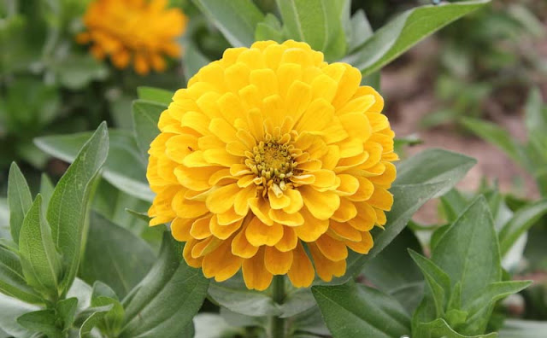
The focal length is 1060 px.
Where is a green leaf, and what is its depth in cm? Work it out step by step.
Pixel: (76, 201)
Opposite edges: (62, 290), (102, 123)
Apparent span = √((102 - 62)² + (290 - 123)²) = 172 px
Physical span ≈ 6.5 cm
Depth = focal length × physical span / apparent span = 1060 × 6.5 / 172 = 40.1 cm
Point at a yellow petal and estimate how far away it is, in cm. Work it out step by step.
Pixel: (301, 269)
Opposite edges: (298, 243), (302, 287)
Apparent span = √((302 - 298)² + (287 - 243)²) = 44 px
Physical span ≈ 1.5 cm
Depth = focal length × physical span / apparent span = 1060 × 1.5 / 44 = 36.1 cm
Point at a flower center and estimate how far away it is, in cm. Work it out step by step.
Pixel: (273, 163)
Opposite edges: (269, 135), (276, 194)
Apparent span = √((276 - 269)² + (194 - 135)²) = 59 px
Physical span ≈ 2.1 cm
Depth = focal length × physical span / apparent span = 1060 × 2.1 / 59 = 37.7 cm
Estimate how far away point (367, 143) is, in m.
0.362
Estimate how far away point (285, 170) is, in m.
0.375
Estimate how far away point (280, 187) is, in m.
0.370
